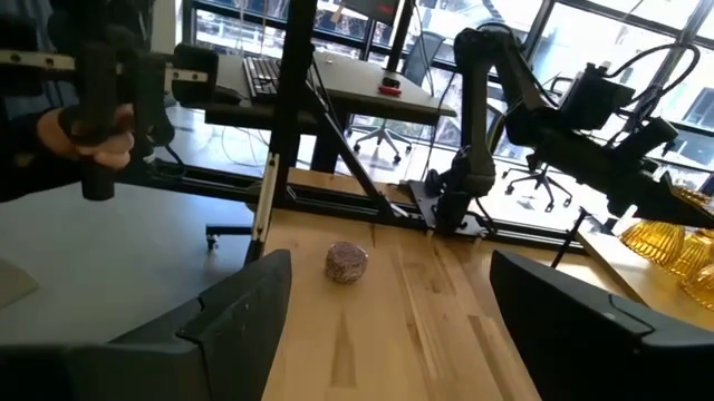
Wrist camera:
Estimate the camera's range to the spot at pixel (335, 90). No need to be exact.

About 98 cm.

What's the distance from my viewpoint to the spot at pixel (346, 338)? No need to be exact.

About 46 cm.

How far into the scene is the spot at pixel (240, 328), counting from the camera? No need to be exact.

About 7 cm.

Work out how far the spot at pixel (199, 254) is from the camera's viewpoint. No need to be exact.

About 168 cm.

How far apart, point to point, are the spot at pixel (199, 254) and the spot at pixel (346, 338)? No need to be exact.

About 144 cm.

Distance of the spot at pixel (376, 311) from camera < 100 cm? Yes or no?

Yes.

